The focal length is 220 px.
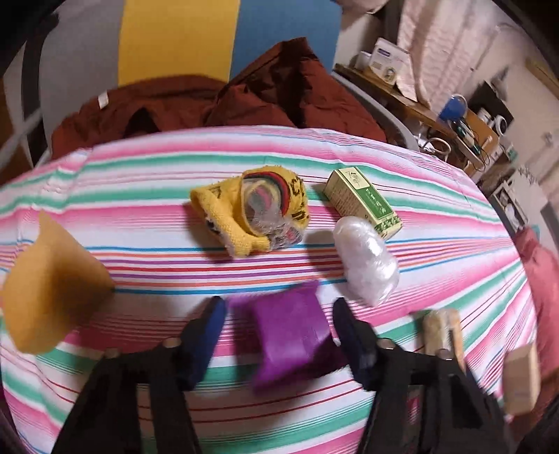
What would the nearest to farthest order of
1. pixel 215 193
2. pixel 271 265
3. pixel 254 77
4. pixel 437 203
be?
pixel 215 193, pixel 271 265, pixel 437 203, pixel 254 77

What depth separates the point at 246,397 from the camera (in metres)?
0.096

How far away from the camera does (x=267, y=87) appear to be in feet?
1.641

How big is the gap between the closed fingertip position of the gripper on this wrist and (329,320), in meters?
0.038

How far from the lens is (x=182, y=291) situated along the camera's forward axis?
0.397 ft

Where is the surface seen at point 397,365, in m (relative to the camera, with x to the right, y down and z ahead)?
(0.044, 0.045, 0.060)

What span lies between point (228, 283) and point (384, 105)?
896 millimetres

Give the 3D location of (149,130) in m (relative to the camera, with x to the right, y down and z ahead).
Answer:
(-0.326, -0.287, 0.415)

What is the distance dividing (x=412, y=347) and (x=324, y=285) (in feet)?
0.306

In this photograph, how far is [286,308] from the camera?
4.00 inches

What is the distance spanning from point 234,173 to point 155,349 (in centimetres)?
15.6

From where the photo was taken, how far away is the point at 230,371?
10.3cm

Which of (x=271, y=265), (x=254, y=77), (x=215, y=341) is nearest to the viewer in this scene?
(x=215, y=341)

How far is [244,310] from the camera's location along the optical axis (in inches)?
4.91

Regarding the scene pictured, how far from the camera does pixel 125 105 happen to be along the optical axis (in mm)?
371

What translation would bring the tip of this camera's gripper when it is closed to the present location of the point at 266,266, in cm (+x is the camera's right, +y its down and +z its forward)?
(-0.7, -1.9, 1.4)

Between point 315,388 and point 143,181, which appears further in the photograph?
point 143,181

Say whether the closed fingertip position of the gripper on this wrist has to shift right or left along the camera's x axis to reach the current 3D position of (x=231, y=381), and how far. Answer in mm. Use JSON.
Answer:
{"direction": "left", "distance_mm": 26}

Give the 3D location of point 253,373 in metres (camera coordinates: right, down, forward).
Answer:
(-0.014, 0.074, 0.105)

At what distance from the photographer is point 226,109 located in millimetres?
325

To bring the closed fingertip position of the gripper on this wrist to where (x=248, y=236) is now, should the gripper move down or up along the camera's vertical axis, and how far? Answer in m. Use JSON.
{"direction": "up", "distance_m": 0.039}

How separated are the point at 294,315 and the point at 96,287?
4.50 inches

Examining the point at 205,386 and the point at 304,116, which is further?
the point at 304,116

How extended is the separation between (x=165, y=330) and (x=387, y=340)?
4.57 inches

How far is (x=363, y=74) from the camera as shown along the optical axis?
730 millimetres

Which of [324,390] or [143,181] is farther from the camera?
[143,181]

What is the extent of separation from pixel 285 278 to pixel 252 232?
4.3cm
